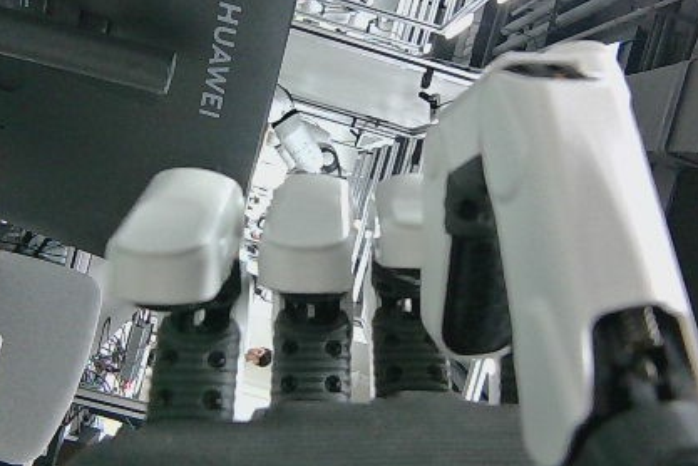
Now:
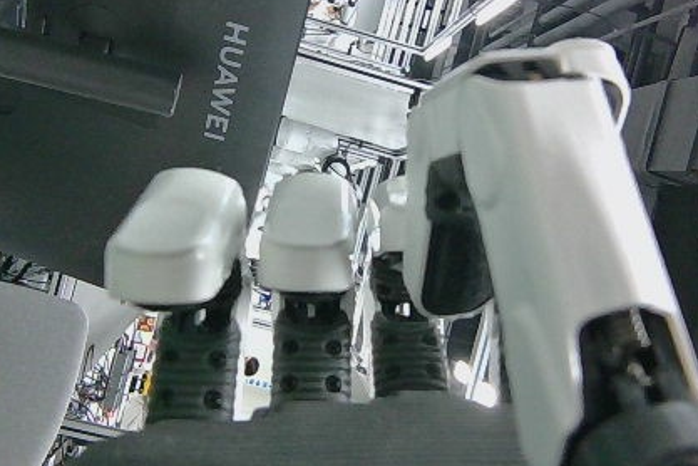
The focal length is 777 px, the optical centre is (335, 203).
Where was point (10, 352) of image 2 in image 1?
[26, 323]
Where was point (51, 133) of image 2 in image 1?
[54, 109]
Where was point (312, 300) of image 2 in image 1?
moved
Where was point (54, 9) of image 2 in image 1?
out of view
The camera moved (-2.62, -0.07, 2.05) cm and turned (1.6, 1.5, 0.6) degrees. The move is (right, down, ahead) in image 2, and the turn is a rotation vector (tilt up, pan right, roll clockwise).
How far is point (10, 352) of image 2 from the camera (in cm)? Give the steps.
Same point in image 1: (26, 323)
Lens distortion: small
Corrected for the turn = (26, 323) rotated by (-1.6, -1.5, -0.6) degrees = (2, 350)
Disparity in x = 2 - 10 = -8 px, too small to triangulate
Depth ≈ 171.1 cm
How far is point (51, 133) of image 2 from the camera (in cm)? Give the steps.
Same point in image 1: (54, 109)
Lens distortion: small
Corrected for the turn = (54, 109) rotated by (-1.6, -1.5, -0.6) degrees = (31, 133)
Disparity in x = 31 - 51 = -20 px
Pixels from centre = 31 - 335 = -304 px
Depth = (focal length · move right - pixels from centre · move ahead) / disparity = (777 · (-2.62) - (-304) · 2.05) / (-20) = (-2035.74 - (-623.2)) / (-20) = -1412.54 / (-20) = 70.6 cm
